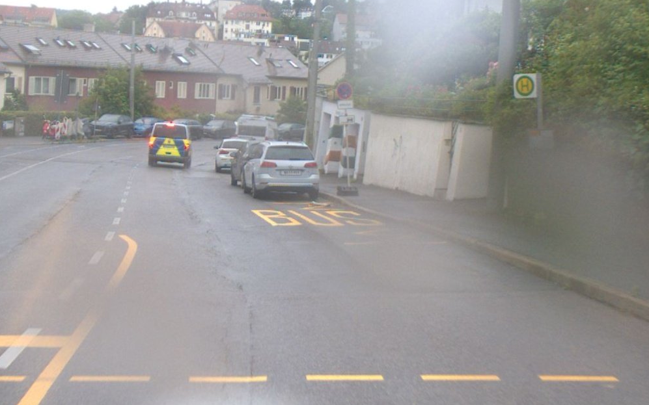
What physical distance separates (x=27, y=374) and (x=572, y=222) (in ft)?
41.6

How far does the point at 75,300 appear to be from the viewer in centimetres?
1049

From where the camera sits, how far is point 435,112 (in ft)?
97.7

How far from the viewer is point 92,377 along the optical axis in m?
7.16

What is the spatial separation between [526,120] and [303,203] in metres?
7.74

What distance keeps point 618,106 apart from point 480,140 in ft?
30.7

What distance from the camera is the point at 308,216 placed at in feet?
70.6

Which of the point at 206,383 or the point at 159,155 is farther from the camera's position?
the point at 159,155

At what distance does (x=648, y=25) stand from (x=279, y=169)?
507 inches

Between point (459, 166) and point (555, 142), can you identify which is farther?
point (459, 166)

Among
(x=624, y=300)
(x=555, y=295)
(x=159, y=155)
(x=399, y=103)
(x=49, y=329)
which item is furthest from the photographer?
(x=159, y=155)

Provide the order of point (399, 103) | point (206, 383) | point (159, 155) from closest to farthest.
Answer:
point (206, 383) → point (399, 103) → point (159, 155)

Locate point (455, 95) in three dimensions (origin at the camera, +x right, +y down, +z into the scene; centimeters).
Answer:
(352, -275, 2811)

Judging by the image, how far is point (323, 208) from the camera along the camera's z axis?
24154 millimetres

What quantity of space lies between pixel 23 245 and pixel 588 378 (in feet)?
34.1

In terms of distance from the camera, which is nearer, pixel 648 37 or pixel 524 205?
pixel 648 37

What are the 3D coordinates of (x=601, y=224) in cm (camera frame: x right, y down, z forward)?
(448, 34, 1706)

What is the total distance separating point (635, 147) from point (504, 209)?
6.07m

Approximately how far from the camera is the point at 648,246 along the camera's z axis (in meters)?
14.4

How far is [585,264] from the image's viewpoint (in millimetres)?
12265

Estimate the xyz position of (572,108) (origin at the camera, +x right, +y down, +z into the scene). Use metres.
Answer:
(4.19, -1.52, 17.74)

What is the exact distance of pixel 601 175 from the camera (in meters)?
16.7

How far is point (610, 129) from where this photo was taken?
16.0m
